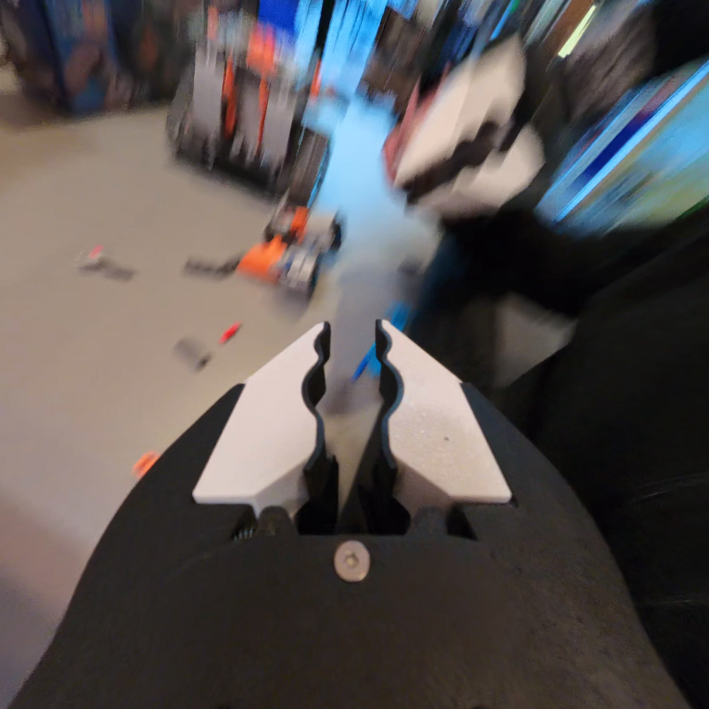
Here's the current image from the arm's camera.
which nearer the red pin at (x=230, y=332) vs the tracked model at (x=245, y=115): The red pin
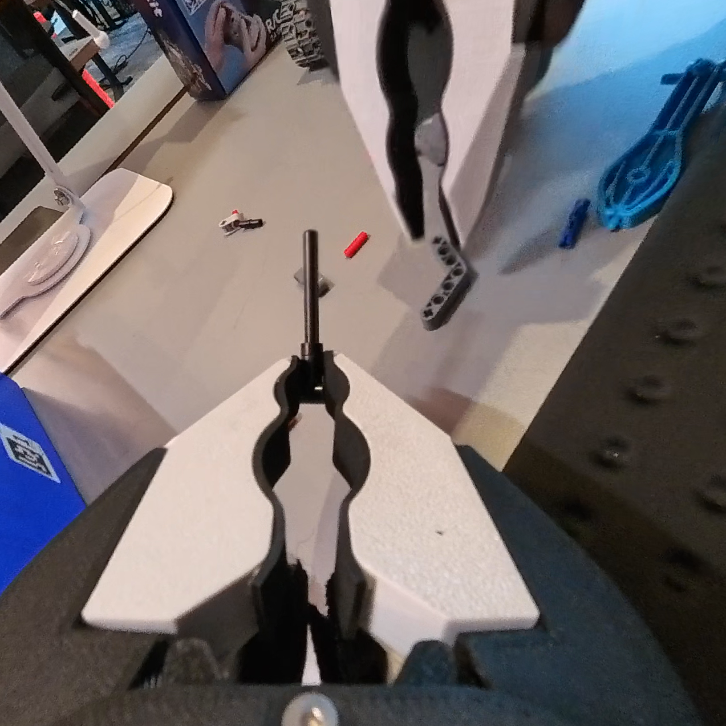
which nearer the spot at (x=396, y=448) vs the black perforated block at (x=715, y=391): The spot at (x=396, y=448)
